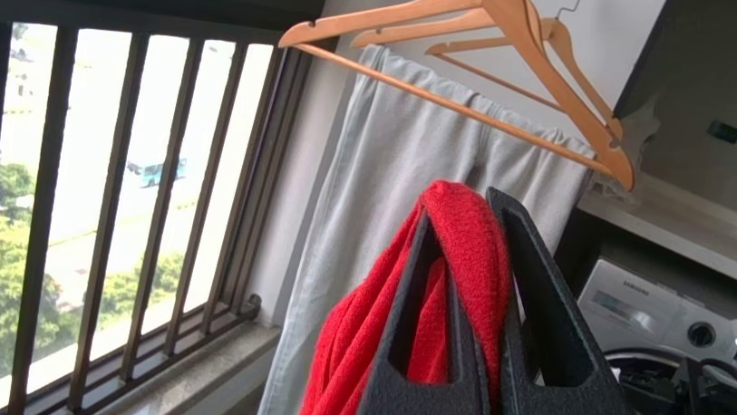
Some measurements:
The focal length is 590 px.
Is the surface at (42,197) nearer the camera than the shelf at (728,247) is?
Yes
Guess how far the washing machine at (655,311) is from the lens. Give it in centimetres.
I'd say 136.1 cm.
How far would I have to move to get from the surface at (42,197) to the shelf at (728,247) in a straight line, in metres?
roughly 1.510 m
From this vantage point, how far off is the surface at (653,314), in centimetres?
Around 136.5 cm.
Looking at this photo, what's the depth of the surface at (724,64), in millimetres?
About 1574 mm from the camera.
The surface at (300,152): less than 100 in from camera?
Yes
